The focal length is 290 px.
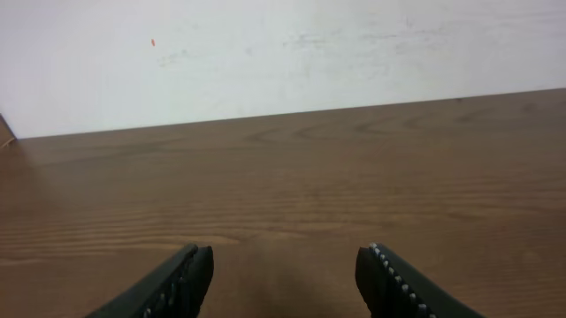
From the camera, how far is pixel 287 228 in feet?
1.068

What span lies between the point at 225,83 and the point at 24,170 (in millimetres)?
381

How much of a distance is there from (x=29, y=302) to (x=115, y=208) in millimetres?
131

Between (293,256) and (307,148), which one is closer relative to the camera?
(293,256)

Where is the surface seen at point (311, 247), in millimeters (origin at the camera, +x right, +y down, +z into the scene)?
(28, 92, 299)

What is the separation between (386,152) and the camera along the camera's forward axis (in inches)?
17.33

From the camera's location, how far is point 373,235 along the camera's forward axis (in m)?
0.306

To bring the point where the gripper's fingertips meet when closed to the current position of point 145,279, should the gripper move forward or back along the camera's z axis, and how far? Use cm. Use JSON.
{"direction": "back", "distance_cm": 2.6}

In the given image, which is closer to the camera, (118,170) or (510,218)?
(510,218)

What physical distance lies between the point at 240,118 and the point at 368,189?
12.76 inches

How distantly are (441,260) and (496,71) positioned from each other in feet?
1.726

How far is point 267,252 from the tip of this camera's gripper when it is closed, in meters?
0.215

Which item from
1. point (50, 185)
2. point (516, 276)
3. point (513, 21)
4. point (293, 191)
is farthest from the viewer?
point (513, 21)

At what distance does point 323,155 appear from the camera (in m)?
0.451

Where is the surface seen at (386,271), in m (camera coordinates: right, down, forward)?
(0.027, 0.030, 0.077)

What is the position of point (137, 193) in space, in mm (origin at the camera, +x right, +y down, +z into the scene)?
(-211, 48, 408)

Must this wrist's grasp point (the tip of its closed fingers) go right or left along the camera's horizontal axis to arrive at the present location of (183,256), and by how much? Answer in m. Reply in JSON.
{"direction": "left", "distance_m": 0.028}

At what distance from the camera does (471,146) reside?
437mm

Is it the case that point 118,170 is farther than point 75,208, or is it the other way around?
point 118,170

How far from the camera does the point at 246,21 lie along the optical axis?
52.4cm

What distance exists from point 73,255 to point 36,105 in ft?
1.426

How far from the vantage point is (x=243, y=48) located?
0.548 metres

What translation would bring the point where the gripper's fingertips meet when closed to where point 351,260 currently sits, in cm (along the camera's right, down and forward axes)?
(6.7, 6.6, 18.8)

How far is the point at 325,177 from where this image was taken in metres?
0.399

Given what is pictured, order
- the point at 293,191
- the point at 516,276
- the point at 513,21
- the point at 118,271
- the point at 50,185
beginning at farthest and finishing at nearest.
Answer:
the point at 513,21, the point at 50,185, the point at 293,191, the point at 118,271, the point at 516,276

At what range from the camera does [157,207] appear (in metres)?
0.377

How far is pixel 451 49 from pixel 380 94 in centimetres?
16.0
